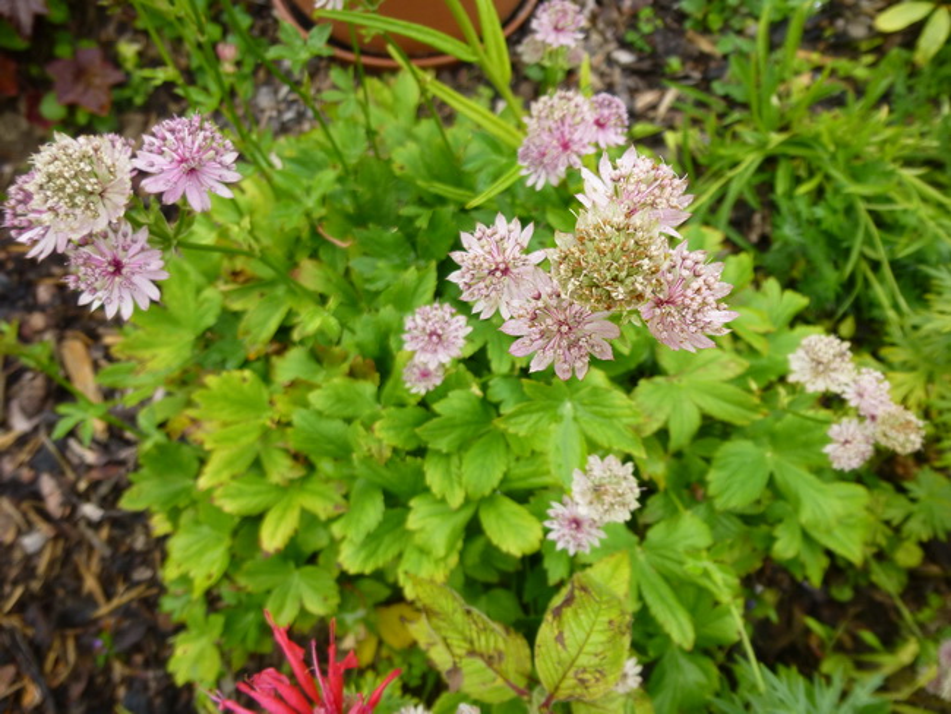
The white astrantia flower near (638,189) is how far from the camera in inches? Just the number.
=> 8.8
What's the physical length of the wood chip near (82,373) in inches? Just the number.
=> 2.3
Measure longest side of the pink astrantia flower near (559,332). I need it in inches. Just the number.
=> 1.1
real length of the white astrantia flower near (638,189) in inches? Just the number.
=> 1.1
